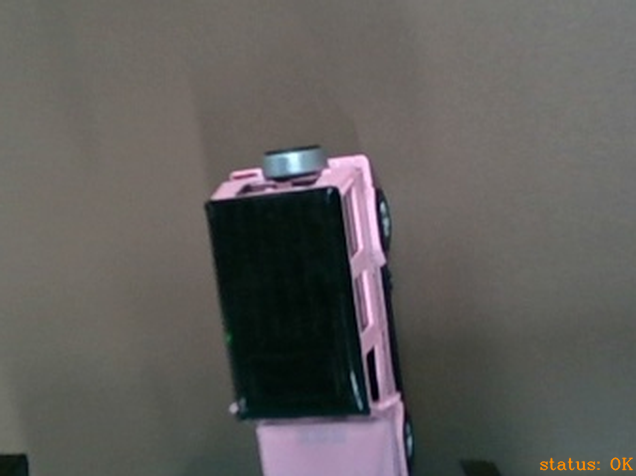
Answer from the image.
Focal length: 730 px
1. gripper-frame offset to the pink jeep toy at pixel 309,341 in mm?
Right 15 millimetres, up 14 millimetres, forward 55 millimetres
